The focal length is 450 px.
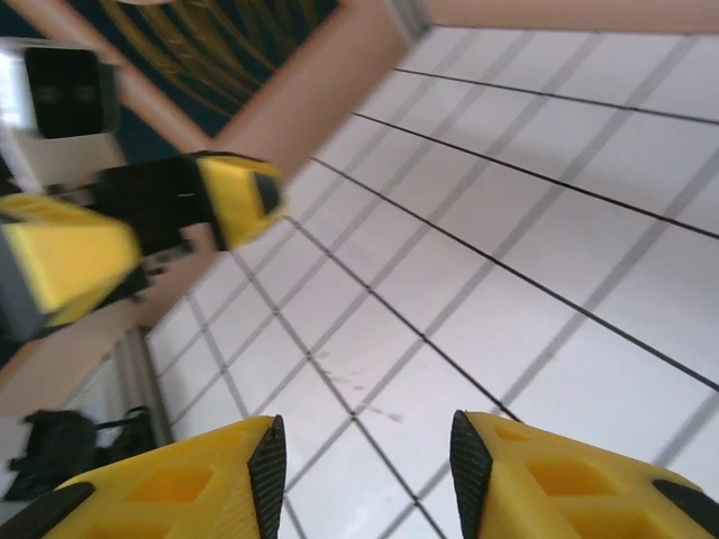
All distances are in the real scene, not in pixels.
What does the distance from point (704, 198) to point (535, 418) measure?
21.9 cm

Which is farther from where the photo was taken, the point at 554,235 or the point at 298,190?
the point at 298,190

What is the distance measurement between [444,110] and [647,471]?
592 mm

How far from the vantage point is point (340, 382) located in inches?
17.77

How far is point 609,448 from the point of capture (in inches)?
11.61

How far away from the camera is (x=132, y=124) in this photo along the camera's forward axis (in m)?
0.64

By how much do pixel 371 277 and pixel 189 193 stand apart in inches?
10.44

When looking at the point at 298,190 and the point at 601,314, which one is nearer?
the point at 601,314

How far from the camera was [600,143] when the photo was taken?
0.43m

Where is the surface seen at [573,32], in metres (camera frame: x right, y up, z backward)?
(0.260, 0.294, -0.533)

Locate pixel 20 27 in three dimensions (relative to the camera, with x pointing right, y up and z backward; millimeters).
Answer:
(-413, 302, -539)

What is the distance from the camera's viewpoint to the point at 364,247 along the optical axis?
1.772ft

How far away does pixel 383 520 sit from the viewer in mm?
353

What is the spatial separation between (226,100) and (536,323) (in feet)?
1.88

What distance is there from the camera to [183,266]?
0.76 metres

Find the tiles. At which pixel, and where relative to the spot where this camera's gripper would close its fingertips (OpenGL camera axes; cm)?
(360, 387), offset (-0.1, -7.7, -34.2)

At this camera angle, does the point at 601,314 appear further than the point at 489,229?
No

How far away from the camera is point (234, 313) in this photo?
622 mm
